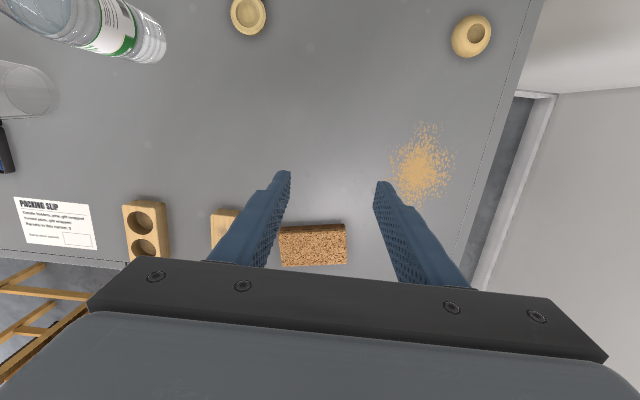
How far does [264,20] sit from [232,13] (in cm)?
4.2

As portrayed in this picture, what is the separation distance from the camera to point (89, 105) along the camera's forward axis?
0.381 m

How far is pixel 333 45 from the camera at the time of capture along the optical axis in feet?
1.138

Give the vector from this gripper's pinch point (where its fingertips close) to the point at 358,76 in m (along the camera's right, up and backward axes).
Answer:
(0.044, 0.165, -0.150)

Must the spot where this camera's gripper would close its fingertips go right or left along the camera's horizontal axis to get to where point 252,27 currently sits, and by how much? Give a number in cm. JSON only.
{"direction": "left", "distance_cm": 9.9}

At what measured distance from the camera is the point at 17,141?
0.401 meters

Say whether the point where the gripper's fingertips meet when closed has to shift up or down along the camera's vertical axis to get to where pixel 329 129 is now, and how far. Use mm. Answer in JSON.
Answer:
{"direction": "up", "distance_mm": 97}

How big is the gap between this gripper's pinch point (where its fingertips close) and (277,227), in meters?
0.065

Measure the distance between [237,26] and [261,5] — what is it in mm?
41

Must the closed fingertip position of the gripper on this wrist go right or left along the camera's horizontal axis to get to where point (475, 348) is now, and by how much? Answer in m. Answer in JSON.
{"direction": "right", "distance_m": 0.028}

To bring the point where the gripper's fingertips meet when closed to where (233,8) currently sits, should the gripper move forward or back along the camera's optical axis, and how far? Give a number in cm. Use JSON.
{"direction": "forward", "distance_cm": 12.1}

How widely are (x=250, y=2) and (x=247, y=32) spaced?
3.5 cm

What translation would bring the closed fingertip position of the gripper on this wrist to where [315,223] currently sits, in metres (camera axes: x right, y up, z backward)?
(-0.018, -0.048, -0.223)

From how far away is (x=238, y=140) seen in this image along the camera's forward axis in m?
0.391

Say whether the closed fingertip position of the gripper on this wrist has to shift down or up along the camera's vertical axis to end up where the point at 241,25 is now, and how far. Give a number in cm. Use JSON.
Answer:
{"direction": "up", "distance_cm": 22.1}

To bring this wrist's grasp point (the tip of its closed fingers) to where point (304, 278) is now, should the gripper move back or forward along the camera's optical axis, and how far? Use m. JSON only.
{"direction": "back", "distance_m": 0.132}

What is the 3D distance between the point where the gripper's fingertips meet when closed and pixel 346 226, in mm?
232

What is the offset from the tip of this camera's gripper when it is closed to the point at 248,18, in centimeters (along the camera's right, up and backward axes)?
(-10.4, 23.0, -12.7)

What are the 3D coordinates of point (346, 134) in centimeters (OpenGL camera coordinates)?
(4.0, 9.9, -38.4)

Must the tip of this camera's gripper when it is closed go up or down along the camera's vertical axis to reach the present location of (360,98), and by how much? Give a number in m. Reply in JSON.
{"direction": "up", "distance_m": 0.138}
